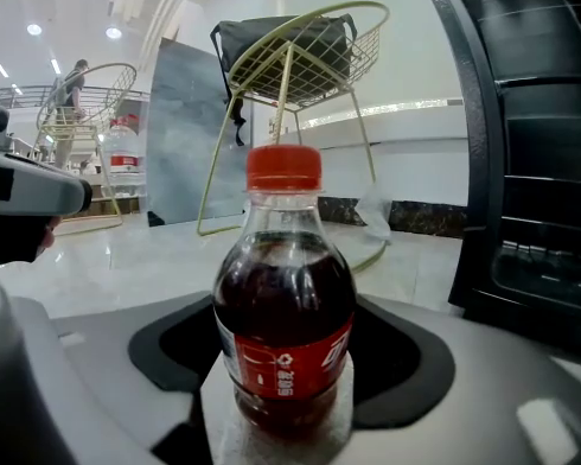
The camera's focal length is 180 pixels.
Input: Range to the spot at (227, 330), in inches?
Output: About 3.2 inches.
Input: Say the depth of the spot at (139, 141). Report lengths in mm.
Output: About 840 millimeters.
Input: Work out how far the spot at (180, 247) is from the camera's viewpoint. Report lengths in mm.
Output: About 419 millimeters.
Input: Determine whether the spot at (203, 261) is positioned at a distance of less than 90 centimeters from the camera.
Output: Yes.
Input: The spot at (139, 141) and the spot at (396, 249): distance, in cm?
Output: About 144.5 centimeters.
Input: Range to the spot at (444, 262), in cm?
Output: About 30.8 centimeters.
